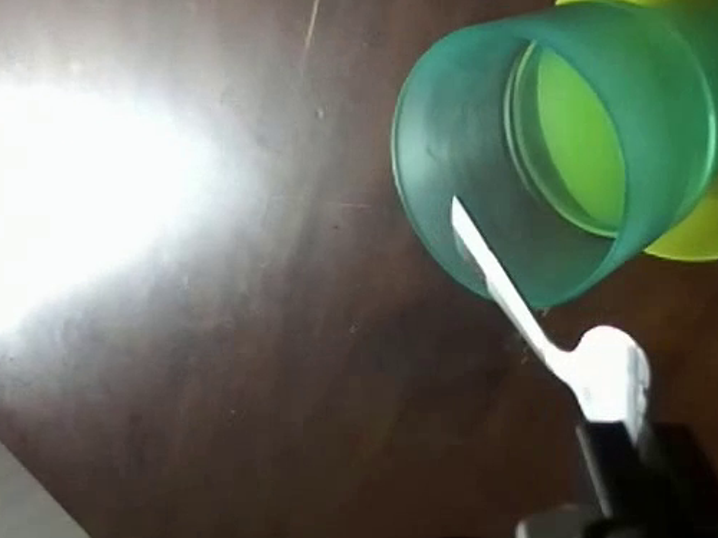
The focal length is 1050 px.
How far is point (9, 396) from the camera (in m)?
0.932
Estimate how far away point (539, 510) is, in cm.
58.6
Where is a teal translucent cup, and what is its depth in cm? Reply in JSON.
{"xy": [559, 144], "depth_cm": 37.7}
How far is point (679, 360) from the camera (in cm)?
48.7
